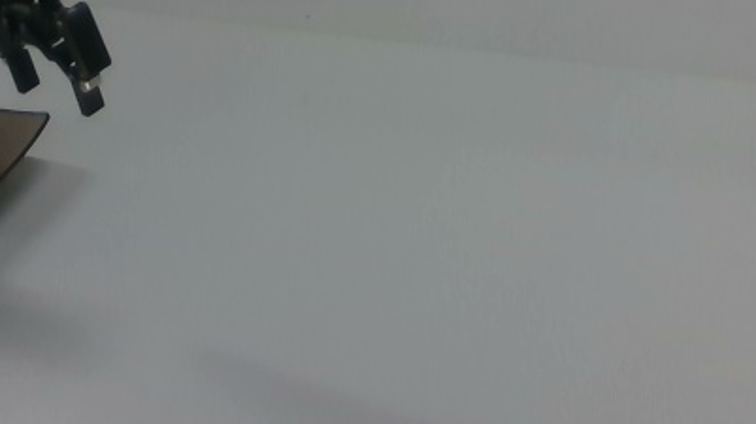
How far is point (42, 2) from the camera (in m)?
0.932
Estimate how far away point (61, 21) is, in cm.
91.5
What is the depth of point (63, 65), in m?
0.951
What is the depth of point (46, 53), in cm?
95.0
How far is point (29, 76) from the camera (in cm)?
103.7
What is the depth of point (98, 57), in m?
0.945
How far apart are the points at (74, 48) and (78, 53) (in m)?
0.006
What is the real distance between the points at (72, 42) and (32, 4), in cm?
5.0
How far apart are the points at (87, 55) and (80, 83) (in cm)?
2.5
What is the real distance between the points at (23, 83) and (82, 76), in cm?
11.9
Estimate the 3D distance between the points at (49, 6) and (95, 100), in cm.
9.0
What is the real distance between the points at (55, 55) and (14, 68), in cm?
9.3
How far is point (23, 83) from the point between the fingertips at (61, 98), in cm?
4.5
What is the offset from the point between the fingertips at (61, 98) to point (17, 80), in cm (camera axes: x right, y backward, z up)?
-4.2, -1.5, 1.7
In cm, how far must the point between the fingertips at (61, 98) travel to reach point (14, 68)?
5.2
